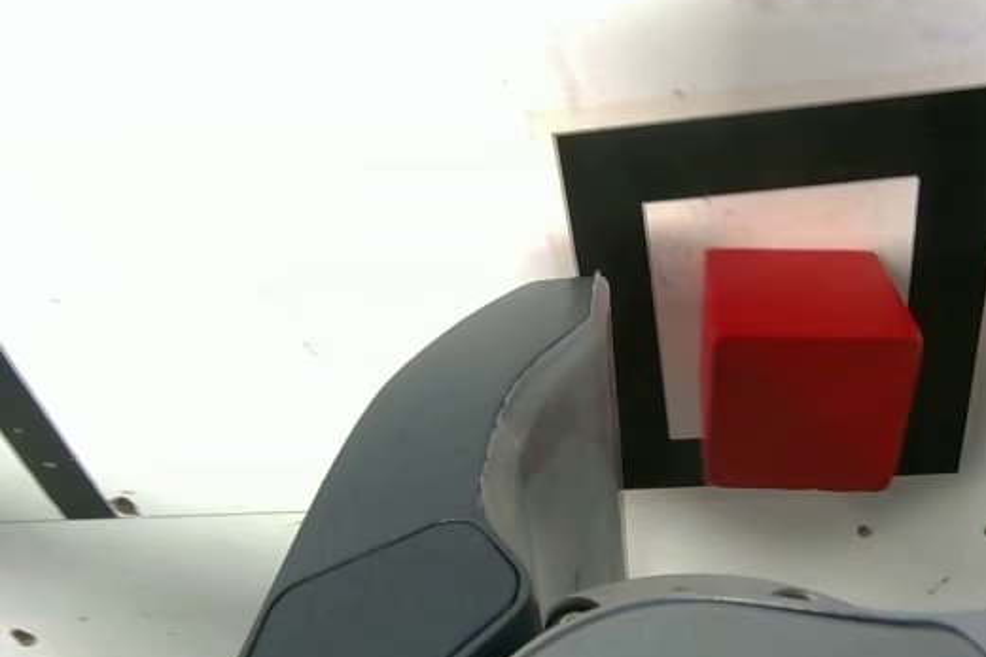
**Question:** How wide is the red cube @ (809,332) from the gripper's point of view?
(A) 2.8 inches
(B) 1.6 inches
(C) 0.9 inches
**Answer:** B

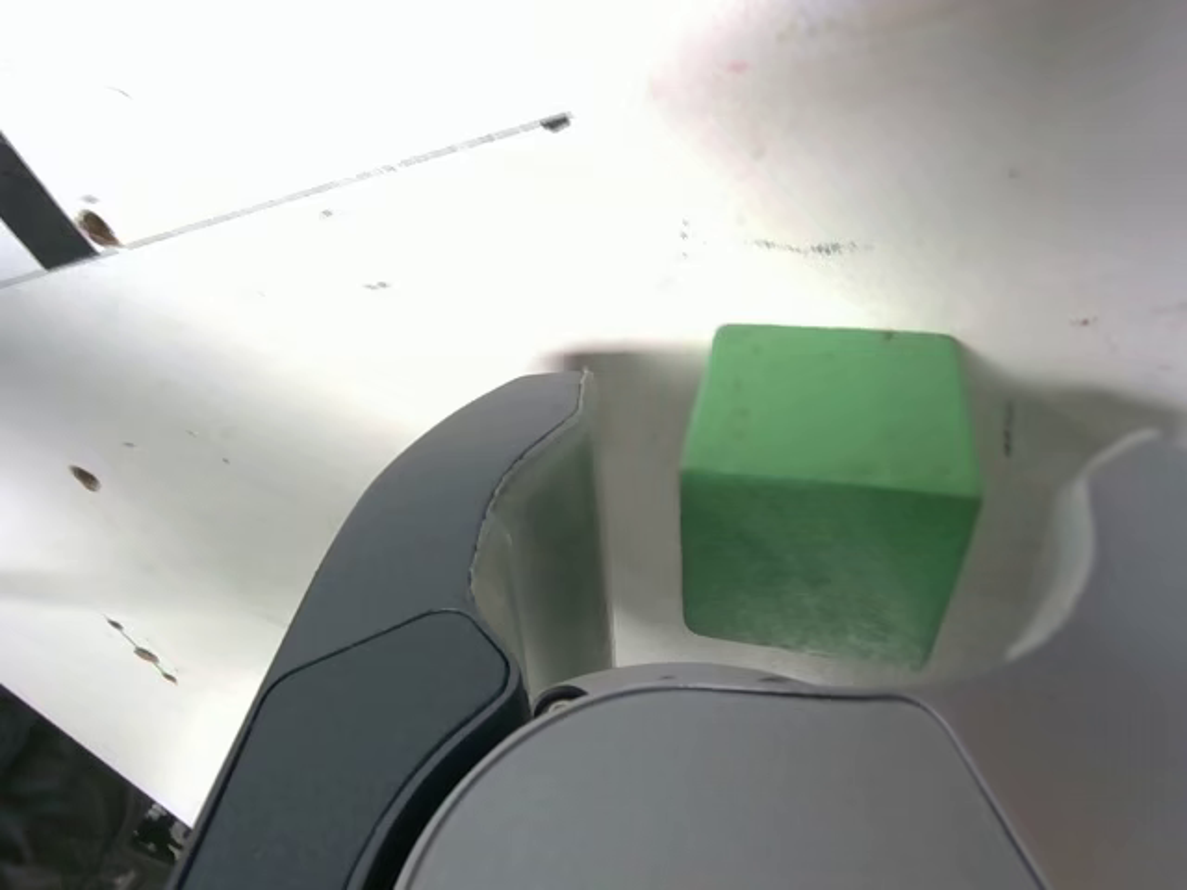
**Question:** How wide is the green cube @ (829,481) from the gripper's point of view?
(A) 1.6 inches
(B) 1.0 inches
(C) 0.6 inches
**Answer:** A

